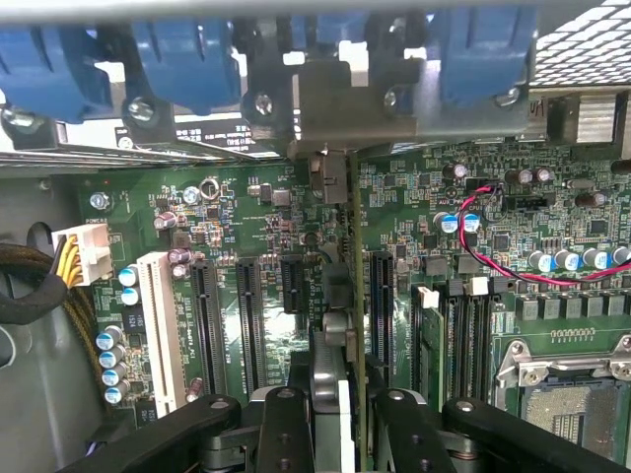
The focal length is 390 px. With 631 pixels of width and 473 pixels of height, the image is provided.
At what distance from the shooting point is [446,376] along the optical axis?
0.190 meters

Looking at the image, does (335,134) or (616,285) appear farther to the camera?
(616,285)

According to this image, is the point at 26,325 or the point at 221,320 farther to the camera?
the point at 221,320

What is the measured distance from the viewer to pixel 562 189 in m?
0.178

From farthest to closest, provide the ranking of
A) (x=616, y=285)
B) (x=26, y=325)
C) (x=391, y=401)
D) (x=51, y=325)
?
(x=616, y=285) > (x=51, y=325) > (x=26, y=325) > (x=391, y=401)

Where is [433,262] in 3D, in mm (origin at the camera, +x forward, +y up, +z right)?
(178, -10, 54)

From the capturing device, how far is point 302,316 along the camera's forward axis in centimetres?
18.5

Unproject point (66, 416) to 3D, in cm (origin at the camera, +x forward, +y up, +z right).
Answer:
(17.0, -7.8, -11.0)

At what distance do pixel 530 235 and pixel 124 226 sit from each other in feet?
0.617

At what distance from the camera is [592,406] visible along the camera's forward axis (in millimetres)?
195

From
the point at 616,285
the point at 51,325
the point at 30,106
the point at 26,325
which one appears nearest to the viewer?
the point at 30,106

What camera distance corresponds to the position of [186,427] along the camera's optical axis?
0.284ft

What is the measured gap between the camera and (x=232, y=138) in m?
0.172

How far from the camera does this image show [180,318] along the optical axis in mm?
183

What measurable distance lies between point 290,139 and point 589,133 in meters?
0.136

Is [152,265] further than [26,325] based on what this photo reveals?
Yes

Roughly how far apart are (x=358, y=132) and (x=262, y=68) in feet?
0.062

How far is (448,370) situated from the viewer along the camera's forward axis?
0.624 ft

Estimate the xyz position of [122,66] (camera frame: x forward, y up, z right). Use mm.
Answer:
(62, 28, -31)

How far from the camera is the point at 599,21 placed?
0.234 ft

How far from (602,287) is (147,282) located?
0.212 metres

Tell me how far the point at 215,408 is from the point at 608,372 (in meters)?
0.199

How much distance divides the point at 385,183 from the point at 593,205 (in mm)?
93
